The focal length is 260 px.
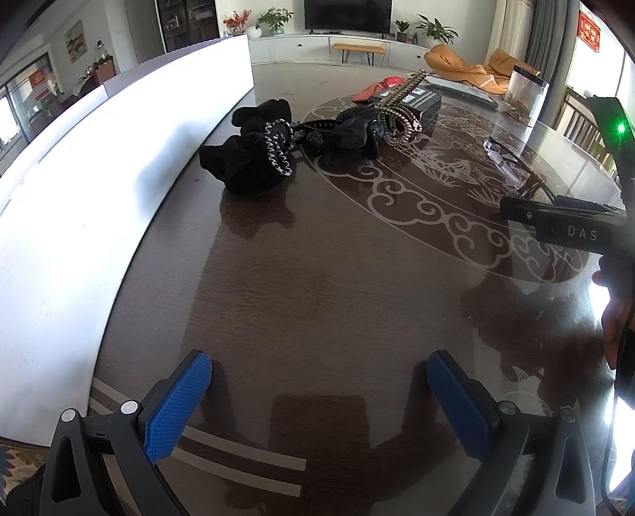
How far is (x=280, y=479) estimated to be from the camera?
79 mm

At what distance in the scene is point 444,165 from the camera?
0.670ft

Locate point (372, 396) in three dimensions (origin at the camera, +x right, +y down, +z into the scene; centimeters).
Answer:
(2.5, 6.2, 10.1)

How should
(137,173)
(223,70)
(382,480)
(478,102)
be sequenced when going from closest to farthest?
(382,480)
(137,173)
(223,70)
(478,102)

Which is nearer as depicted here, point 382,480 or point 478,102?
point 382,480

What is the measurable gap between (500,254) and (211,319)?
18.9 cm

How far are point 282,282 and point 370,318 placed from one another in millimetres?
50

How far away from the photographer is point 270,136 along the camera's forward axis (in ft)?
0.544

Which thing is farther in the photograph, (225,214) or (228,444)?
(225,214)

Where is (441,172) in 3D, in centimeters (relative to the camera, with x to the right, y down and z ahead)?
(10.8, -7.7, 19.7)

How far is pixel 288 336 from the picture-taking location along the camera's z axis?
0.390 feet

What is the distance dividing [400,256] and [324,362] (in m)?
0.075

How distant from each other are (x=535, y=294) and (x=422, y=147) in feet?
0.551

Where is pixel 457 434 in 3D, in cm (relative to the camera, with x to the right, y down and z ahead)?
(5.1, 6.2, 6.6)

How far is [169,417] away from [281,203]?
14.2 centimetres

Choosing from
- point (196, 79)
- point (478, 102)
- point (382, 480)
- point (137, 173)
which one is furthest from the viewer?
point (478, 102)

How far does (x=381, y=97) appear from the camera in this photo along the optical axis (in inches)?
8.63

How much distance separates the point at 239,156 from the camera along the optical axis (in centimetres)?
15.0

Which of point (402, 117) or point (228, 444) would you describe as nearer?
point (228, 444)

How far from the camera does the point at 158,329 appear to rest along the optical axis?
11.9cm

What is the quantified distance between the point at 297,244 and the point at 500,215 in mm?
165

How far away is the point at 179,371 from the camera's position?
83mm

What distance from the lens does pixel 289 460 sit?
3.32 inches
